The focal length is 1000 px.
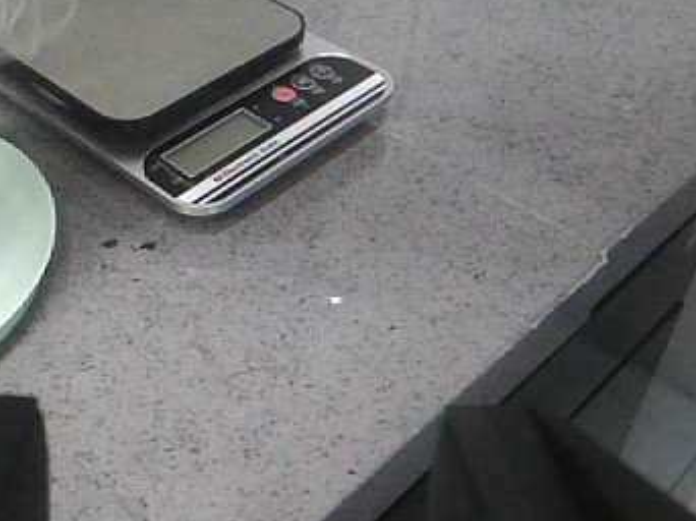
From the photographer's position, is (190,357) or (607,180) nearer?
(190,357)

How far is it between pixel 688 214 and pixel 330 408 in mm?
234

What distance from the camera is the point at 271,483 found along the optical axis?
0.358 metres

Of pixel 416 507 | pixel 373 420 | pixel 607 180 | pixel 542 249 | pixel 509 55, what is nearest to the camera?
pixel 373 420

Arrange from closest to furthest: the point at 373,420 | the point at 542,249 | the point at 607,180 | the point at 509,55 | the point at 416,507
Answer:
1. the point at 373,420
2. the point at 416,507
3. the point at 542,249
4. the point at 607,180
5. the point at 509,55

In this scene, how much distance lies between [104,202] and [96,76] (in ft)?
0.208

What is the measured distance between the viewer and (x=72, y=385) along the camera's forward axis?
0.382m

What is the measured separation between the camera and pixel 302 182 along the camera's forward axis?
479 millimetres

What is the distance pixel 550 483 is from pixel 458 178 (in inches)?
15.52

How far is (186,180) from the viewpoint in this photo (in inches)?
17.34

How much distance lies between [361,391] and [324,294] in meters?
0.053

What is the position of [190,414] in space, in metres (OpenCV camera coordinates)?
(-0.060, 0.058, 0.377)

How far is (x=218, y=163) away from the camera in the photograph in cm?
45.1

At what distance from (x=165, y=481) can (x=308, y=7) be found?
1.116 ft

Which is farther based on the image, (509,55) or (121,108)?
(509,55)

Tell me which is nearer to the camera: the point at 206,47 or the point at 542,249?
the point at 542,249

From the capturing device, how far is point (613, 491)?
9.4 centimetres

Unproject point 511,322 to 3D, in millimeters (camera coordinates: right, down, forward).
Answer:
(67, 25, 422)

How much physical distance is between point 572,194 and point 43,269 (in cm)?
24.7

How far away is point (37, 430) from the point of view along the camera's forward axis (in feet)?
0.349

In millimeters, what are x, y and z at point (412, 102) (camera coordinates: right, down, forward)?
(34, -84, 532)

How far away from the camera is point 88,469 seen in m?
0.357

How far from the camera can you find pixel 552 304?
0.432m
